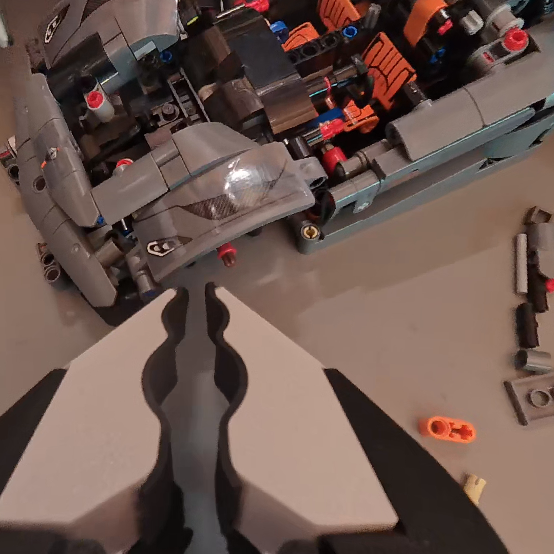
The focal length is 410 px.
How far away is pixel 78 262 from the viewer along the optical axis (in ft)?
0.442

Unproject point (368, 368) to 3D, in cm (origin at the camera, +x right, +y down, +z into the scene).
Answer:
(3.2, 3.6, 16.1)

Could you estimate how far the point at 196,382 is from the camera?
15.3 centimetres

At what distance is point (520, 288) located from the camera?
175 millimetres

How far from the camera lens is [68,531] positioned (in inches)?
2.08

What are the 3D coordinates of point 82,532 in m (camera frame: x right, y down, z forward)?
(-0.029, 0.039, 0.054)

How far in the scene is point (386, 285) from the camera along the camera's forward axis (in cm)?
17.4

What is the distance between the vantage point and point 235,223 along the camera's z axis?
0.424ft

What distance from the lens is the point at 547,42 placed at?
162 millimetres

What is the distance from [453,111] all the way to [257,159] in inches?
2.55

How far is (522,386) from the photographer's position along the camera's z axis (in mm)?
163

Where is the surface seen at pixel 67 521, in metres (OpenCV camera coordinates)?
(-0.032, 0.037, 0.054)

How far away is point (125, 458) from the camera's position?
0.066m
